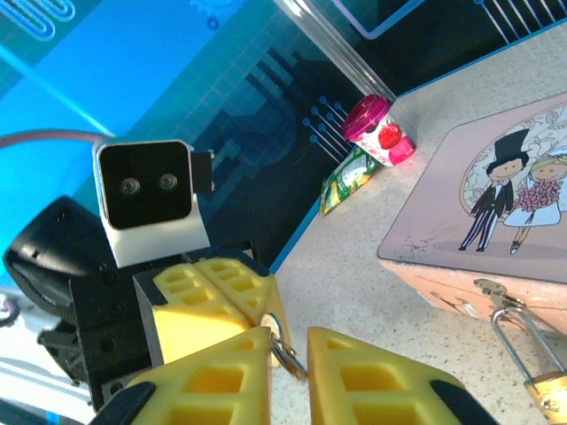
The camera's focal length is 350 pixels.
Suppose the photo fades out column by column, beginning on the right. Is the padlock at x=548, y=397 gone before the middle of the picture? yes
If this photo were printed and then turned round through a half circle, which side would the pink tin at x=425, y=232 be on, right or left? left
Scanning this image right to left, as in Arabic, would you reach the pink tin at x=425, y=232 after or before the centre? before
